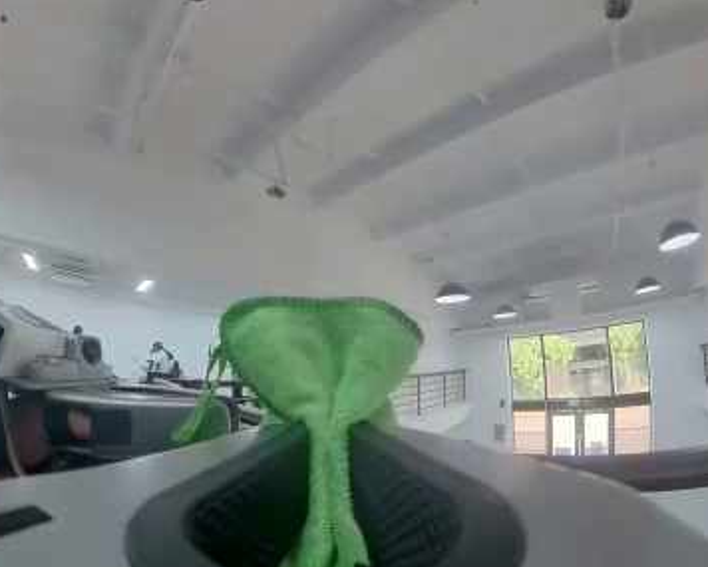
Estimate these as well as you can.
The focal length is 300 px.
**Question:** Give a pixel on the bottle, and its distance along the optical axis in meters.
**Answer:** I can't find the bottle in this picture.

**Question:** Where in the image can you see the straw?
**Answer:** I can't answer that: there isn't a straw in the photo.

**Question:** At which pixel can you see the cloth, and how far away, in meters?
**Answer:** (311, 351), 0.11 m

